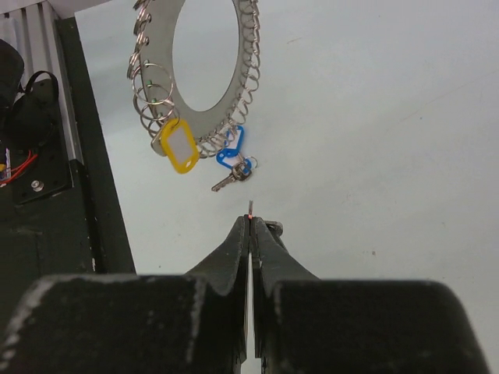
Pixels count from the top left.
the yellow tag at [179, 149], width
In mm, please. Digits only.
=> 23
